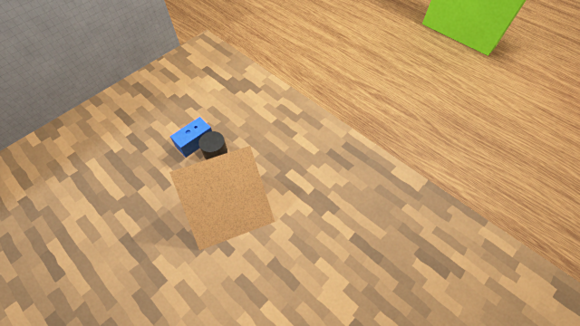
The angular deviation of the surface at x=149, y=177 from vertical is 90 degrees.
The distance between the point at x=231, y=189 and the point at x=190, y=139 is 158 mm.
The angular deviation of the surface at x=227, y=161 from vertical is 49 degrees.
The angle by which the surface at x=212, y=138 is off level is 0 degrees.
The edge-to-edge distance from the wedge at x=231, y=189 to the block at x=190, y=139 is 89 mm.
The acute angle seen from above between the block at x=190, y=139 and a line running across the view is 44 degrees.
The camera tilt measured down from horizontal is 58 degrees.
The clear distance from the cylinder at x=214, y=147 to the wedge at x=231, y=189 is 55 mm.
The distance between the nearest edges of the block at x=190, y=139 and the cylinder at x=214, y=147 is 6 mm.
